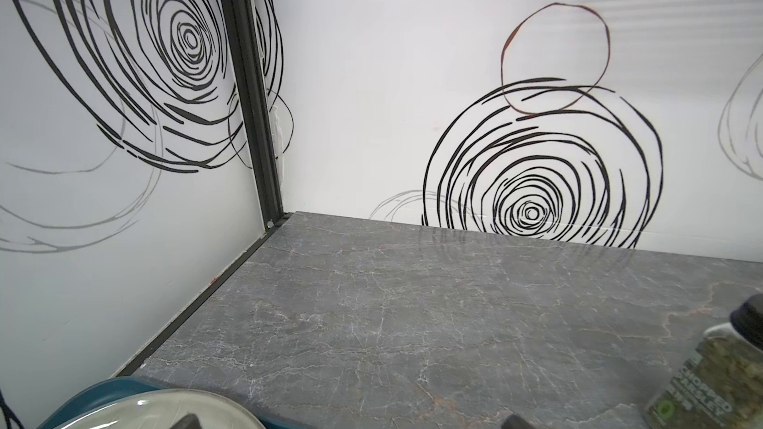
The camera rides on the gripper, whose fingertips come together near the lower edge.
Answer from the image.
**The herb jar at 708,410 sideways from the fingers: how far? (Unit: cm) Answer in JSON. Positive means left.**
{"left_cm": -21.0}

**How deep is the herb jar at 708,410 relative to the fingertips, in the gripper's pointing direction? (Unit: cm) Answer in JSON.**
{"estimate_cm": 5.9}

